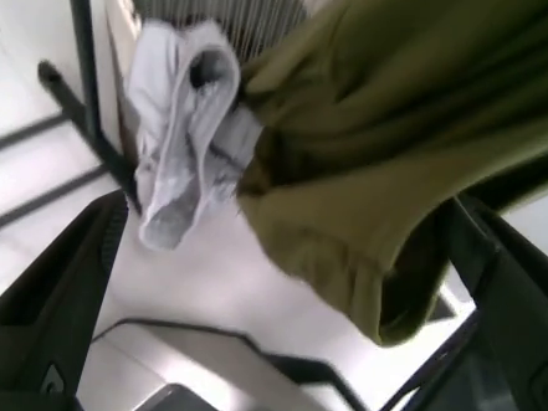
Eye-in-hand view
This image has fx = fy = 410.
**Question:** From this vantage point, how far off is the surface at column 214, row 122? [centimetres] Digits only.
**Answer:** 34.0

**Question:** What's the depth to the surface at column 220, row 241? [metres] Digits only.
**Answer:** 0.792

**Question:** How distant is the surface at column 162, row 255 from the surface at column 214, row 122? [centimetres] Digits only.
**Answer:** 46.3

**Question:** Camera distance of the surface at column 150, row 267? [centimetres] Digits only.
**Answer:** 72.9

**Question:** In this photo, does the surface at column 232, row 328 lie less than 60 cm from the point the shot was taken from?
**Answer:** No

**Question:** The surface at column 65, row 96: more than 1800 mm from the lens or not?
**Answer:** No

